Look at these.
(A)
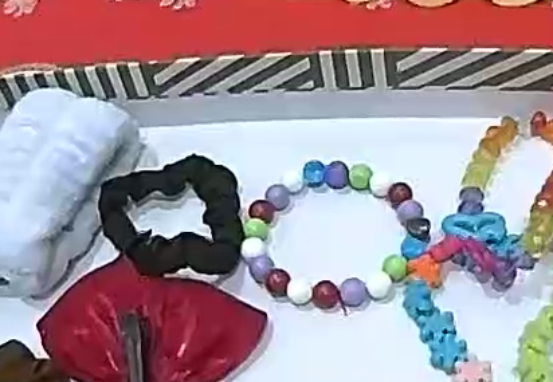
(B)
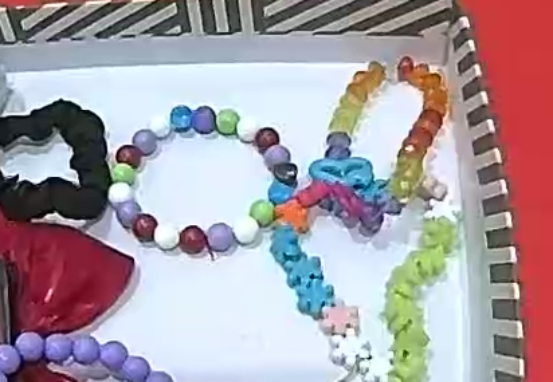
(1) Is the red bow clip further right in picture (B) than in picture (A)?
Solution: no
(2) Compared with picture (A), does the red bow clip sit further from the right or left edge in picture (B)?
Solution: right
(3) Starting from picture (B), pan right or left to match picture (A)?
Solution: left
